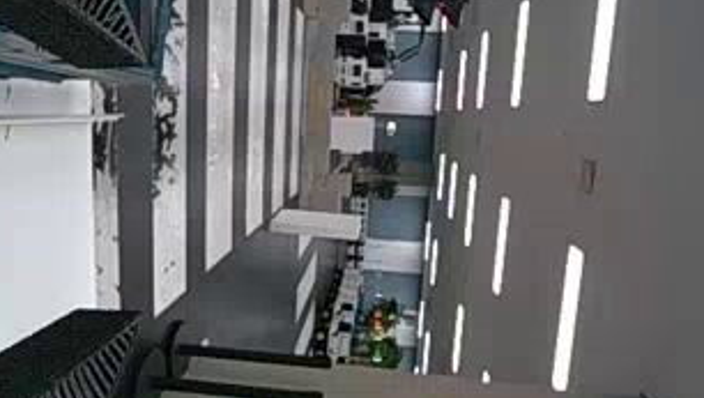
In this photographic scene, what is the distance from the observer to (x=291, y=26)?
210.21 inches

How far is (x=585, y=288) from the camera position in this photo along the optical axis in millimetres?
3919

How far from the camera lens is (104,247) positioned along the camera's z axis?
197.8cm

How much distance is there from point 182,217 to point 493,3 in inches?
273.03

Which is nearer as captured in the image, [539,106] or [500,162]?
[539,106]

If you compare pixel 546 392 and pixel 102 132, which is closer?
pixel 102 132

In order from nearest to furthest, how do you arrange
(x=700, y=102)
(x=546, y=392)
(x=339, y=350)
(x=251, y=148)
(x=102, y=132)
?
(x=102, y=132)
(x=700, y=102)
(x=546, y=392)
(x=251, y=148)
(x=339, y=350)

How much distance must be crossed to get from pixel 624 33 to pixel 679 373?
2227 millimetres

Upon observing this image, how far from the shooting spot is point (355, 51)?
901.0cm

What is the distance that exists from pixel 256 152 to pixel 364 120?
15.699 feet

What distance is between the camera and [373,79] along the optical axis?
31.863ft

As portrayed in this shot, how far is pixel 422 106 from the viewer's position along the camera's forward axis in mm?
13560

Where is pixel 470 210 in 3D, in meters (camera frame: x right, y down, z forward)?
(2.006, 0.193, 8.697)

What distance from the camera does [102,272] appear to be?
6.452 ft

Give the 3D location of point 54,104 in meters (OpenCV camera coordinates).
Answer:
(-0.334, -0.106, 0.533)

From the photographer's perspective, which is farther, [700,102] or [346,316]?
[346,316]

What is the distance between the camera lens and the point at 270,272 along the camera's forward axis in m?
5.136

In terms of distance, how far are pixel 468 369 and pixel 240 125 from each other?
589.6 centimetres

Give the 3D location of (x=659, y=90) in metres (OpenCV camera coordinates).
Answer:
(1.817, -0.645, 3.060)

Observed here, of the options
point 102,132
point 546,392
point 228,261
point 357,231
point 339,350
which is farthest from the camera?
point 339,350

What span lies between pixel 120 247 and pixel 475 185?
7164 millimetres

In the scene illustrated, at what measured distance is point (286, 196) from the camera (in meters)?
5.794

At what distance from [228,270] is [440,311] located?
798.3cm
